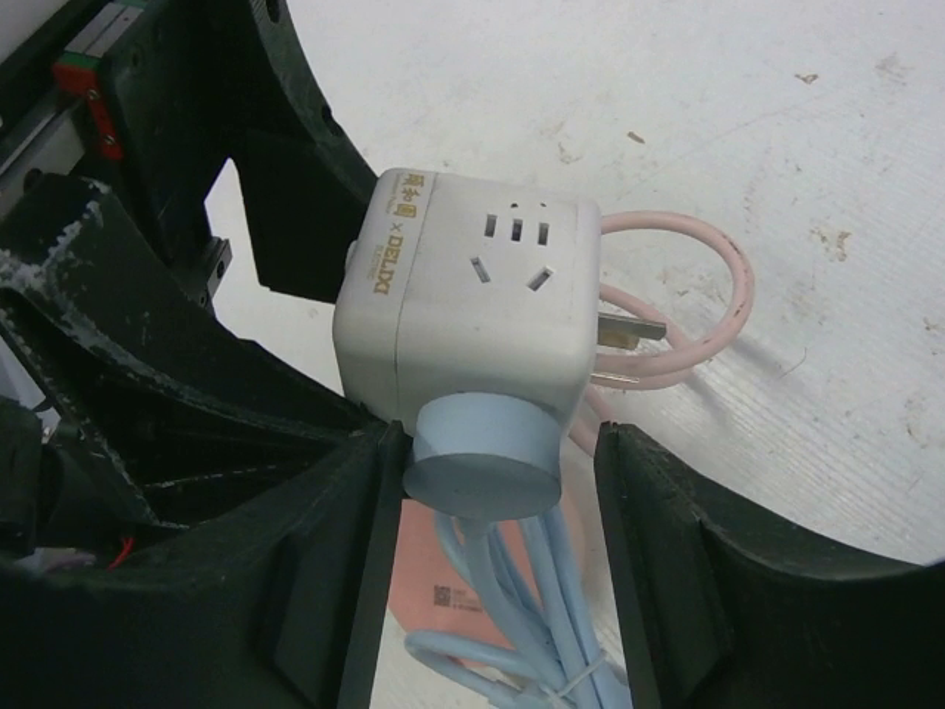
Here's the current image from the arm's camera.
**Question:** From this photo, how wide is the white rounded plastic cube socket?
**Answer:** 5.6 cm

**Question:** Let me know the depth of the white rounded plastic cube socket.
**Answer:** 13.8 cm

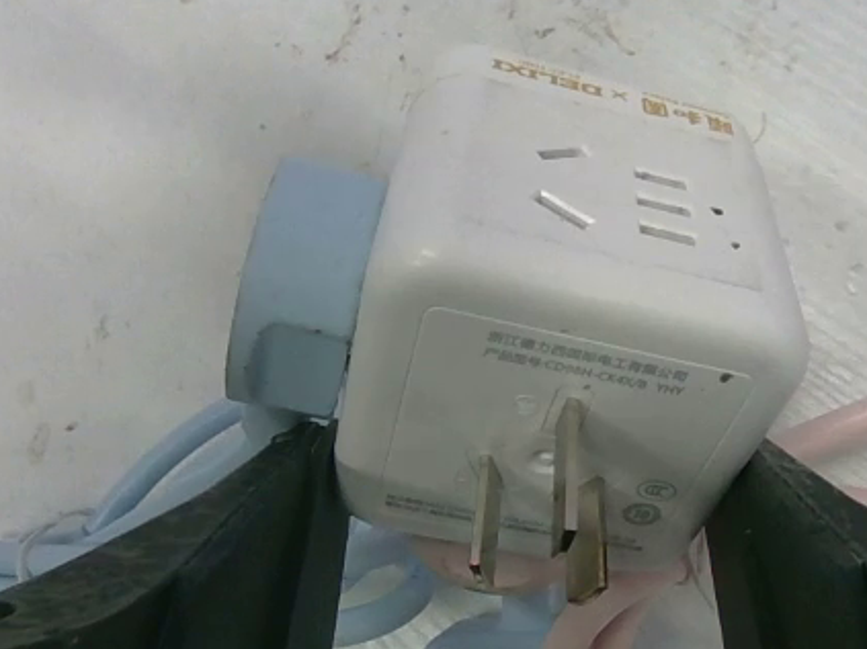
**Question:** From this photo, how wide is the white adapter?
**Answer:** 5.5 cm

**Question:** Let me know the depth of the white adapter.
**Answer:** 10.5 cm

